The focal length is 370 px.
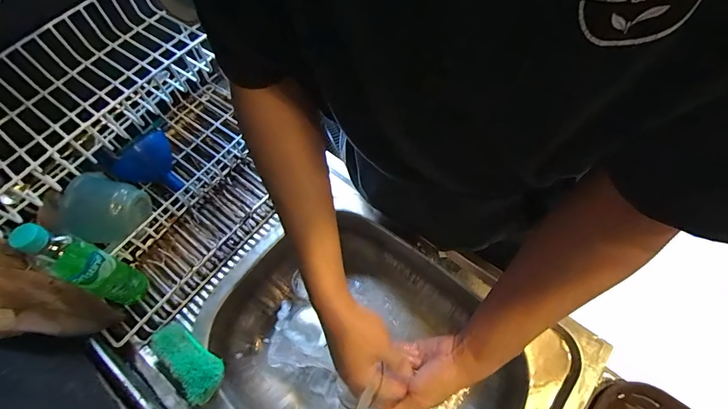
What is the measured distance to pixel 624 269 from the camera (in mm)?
333

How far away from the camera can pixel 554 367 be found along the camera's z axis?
54.9 centimetres

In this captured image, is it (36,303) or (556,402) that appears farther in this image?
(556,402)

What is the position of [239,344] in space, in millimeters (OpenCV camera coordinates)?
(-225, 254, 652)

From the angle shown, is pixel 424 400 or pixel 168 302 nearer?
pixel 424 400

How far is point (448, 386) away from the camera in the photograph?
1.389ft

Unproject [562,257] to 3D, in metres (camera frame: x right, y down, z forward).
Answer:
(0.191, 0.052, 0.359)

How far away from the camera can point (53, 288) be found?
1.479ft

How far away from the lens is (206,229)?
24.99 inches

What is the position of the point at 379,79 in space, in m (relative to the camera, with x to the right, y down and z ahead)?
(0.016, -0.135, 0.397)

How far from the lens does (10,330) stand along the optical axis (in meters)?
0.393

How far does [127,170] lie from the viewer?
601 millimetres

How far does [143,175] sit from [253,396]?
0.430 m

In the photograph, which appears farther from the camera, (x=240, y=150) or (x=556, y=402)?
(x=240, y=150)

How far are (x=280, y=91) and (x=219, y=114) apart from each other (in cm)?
46.4

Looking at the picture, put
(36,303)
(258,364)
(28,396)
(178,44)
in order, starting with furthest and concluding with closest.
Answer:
(258,364)
(178,44)
(36,303)
(28,396)

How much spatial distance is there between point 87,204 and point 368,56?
468 millimetres

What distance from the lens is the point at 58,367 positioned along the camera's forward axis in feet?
1.392

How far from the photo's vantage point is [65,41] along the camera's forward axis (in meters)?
0.529

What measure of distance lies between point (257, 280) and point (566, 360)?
508 millimetres

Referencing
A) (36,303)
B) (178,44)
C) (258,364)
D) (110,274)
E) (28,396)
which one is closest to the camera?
(28,396)

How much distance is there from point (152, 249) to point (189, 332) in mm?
167

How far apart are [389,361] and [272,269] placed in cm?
33.6
